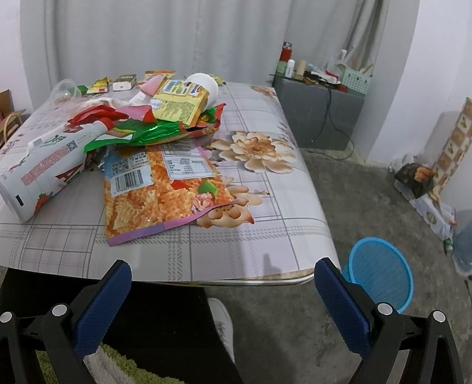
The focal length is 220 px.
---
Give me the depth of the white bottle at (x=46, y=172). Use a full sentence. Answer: The distance between the lens and the white bottle at (x=46, y=172) is 18.9 cm.
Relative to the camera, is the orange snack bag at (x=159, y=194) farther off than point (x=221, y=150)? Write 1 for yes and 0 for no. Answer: 0
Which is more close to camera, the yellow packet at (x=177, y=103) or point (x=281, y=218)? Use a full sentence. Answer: In the depth comparison of the yellow packet at (x=177, y=103) and point (x=281, y=218), the closer one is point (x=281, y=218).
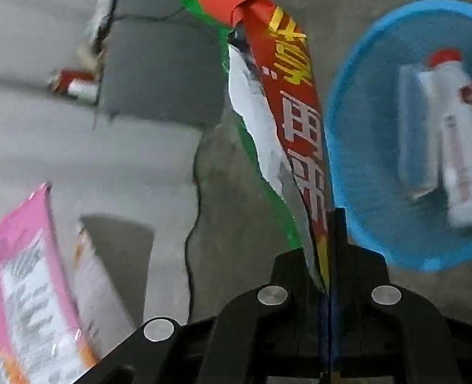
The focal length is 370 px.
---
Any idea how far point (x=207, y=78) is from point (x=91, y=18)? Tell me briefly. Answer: Going straight from point (x=207, y=78) to point (x=91, y=18) covers 51.6 cm.
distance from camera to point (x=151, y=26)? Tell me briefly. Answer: The distance from the camera to point (x=151, y=26) is 100.4 cm.
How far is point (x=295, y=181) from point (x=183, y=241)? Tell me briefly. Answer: As the crow flies, point (x=295, y=181) to point (x=183, y=241) is 131.6 cm.
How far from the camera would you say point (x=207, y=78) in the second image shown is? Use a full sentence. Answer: Measured from the camera, point (x=207, y=78) in the second image shown is 112.1 cm away.
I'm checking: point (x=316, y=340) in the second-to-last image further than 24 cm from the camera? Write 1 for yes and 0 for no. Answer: 1
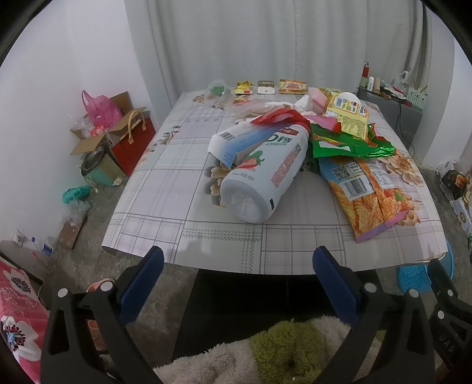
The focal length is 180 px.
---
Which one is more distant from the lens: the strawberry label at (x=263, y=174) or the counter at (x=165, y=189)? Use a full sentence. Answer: Of the strawberry label at (x=263, y=174) and the counter at (x=165, y=189), the one farther from the camera is the counter.
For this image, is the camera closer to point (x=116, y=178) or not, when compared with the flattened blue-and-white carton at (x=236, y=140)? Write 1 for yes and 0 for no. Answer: 0
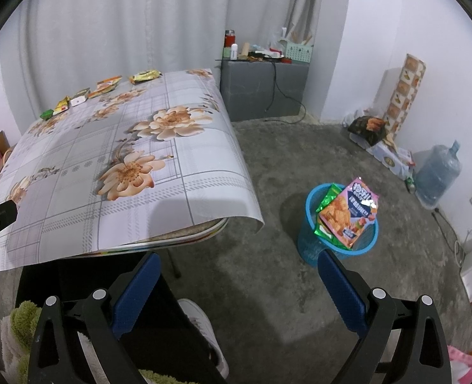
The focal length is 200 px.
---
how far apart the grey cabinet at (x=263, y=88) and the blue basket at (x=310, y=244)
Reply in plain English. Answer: Straight-line distance, the grey cabinet at (x=263, y=88) to the blue basket at (x=310, y=244): 95.2 cm.
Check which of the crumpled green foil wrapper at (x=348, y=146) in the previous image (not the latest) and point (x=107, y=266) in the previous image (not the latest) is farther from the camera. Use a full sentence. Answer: Comparing how far the crumpled green foil wrapper at (x=348, y=146) in the previous image (not the latest) and point (x=107, y=266) in the previous image (not the latest) are from the camera, the farther is point (x=107, y=266) in the previous image (not the latest).
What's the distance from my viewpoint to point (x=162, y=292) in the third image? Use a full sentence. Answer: The z-distance from the camera to point (x=162, y=292) in the third image is 65.7 cm.
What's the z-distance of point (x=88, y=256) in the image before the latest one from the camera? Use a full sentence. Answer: Point (x=88, y=256) in the image before the latest one lies at roughly 72.8 cm from the camera.
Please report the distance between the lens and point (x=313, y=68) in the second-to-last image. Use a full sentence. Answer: Seen from the camera, point (x=313, y=68) in the second-to-last image lies at a depth of 83.1 cm.
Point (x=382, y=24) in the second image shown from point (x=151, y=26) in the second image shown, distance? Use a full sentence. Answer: The straight-line distance between point (x=382, y=24) in the second image shown and point (x=151, y=26) in the second image shown is 84.8 cm.
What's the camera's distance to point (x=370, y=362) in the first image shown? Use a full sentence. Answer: Point (x=370, y=362) in the first image shown appears at a camera distance of 4.0 cm.
